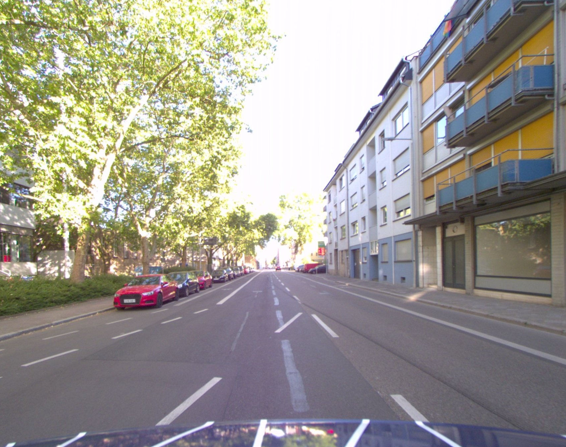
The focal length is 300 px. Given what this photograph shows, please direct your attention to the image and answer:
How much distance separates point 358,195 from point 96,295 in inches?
935

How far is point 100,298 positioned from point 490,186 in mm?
17364

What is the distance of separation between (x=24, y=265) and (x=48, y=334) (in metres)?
23.2

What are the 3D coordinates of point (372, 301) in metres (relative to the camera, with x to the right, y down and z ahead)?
(3.98, 3.57, 13.46)

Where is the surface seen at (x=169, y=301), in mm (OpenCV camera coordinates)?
(-5223, 3569, 13132)

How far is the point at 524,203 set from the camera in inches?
426

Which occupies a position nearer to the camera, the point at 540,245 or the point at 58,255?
the point at 540,245

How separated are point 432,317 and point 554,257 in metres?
3.97

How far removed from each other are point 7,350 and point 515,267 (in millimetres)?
17650

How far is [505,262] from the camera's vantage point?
1331cm

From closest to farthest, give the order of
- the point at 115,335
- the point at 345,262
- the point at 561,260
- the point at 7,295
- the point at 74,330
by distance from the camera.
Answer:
the point at 115,335 → the point at 74,330 → the point at 561,260 → the point at 7,295 → the point at 345,262

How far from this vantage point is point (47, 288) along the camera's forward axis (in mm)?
12304

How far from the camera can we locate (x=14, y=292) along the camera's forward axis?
1063cm

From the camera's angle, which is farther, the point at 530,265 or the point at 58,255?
the point at 58,255

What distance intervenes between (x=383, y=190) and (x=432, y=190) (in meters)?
6.75

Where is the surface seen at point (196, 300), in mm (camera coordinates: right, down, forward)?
(-4617, 4107, 15363)

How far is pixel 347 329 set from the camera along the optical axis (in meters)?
7.59

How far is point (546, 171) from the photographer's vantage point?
9892 mm

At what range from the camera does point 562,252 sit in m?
9.42

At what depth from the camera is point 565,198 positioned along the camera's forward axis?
9564mm

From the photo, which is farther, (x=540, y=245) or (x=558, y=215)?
(x=540, y=245)

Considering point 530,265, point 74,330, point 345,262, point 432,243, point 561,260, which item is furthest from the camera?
point 345,262

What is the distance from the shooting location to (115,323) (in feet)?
30.3
